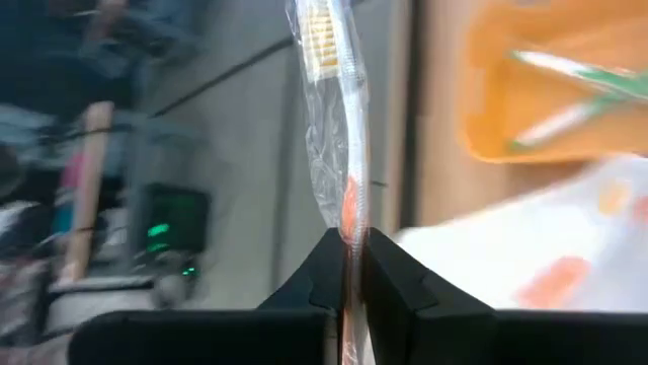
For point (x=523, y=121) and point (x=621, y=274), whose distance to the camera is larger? Point (x=523, y=121).
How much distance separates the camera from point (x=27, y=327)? Approx. 2428 millimeters.
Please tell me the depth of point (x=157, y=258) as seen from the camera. Approx. 2437 millimeters.
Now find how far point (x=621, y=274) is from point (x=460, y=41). Approx. 274 millimeters.
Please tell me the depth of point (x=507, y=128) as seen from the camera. Approx. 313 millimeters.
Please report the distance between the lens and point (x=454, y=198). Approx. 354 millimeters.
